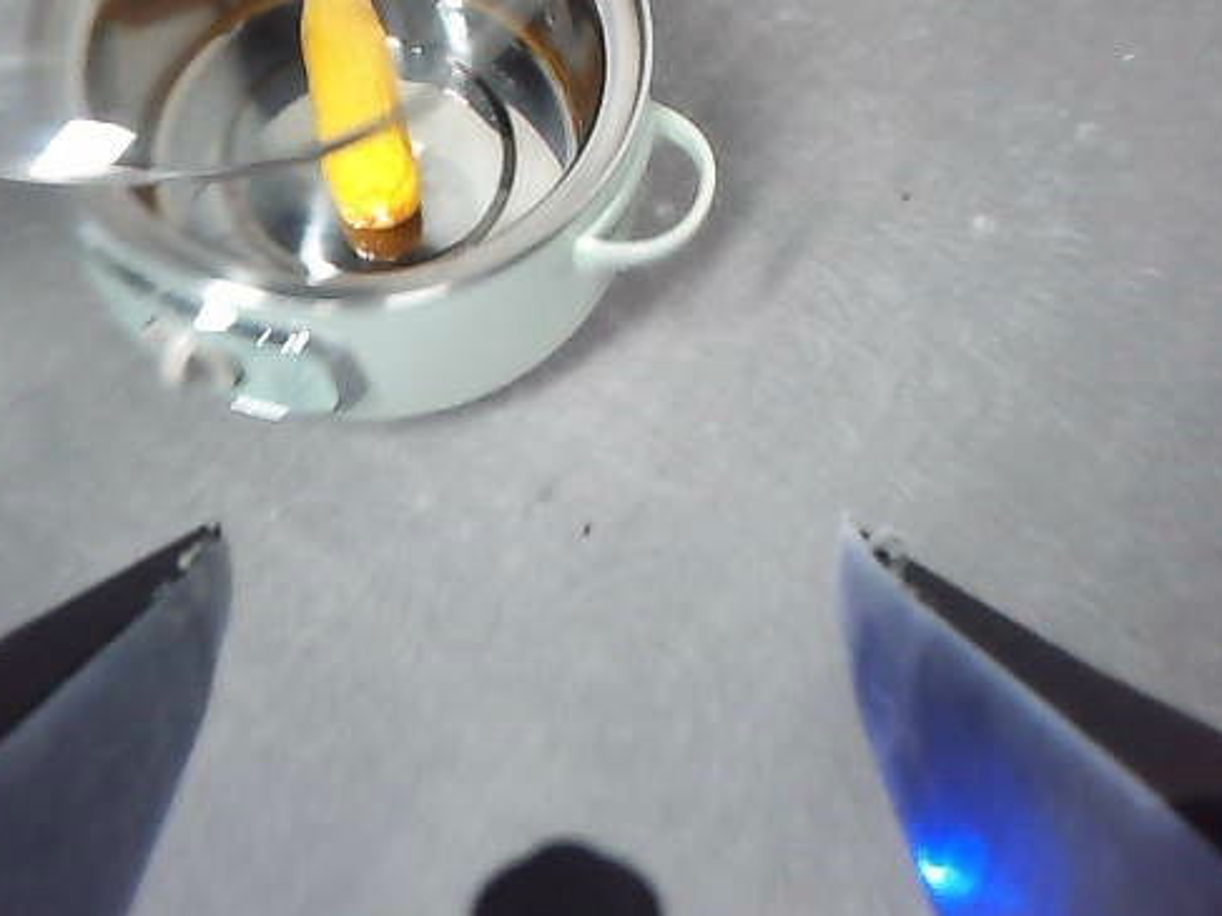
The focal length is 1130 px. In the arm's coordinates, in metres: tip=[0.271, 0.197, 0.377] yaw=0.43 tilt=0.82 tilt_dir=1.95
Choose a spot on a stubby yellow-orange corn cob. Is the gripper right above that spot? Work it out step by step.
Stubby yellow-orange corn cob: pixel (357, 111)
Going straight down, the gripper lands at: (486, 784)
Offset right in the image ≈ -0.064 m
Offset up in the image ≈ 0.245 m
Image right, in the arm's axes = (cos(yaw), sin(yaw)) = (cos(0.43), sin(0.43)) = (0.909, 0.417)
Image up, in the arm's axes = (-sin(yaw), cos(yaw)) = (-0.417, 0.909)
Move = offset right × image right + offset up × image up = -0.064 × (0.909, 0.417) + 0.245 × (-0.417, 0.909) = (-0.160, 0.196) m
Goal = tip + move = (0.271, 0.197) + (-0.160, 0.196) = (0.111, 0.393) m
Length of the move = √((-0.160)² + 0.196²) = 0.253 m
Lined up (within 0.02 m)? 0.253 ≥ 0.02, so no
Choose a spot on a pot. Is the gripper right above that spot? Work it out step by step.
Pot: pixel (478, 335)
Going straight down, the gripper lands at: (486, 784)
Offset right in the image ≈ -0.011 m
Offset up in the image ≈ 0.155 m
Image right, in the arm's axes = (cos(yaw), sin(yaw)) = (cos(0.43), sin(0.43)) = (0.909, 0.417)
Image up, in the arm's axes = (-sin(yaw), cos(yaw)) = (-0.417, 0.909)
Move = offset right × image right + offset up × image up = -0.011 × (0.909, 0.417) + 0.155 × (-0.417, 0.909) = (-0.075, 0.136) m
Goal = tip + move = (0.271, 0.197) + (-0.075, 0.136) = (0.196, 0.333) m
Length of the move = √((-0.075)² + 0.136²) = 0.155 m
Lined up (within 0.02 m)? 0.155 ≥ 0.02, so no
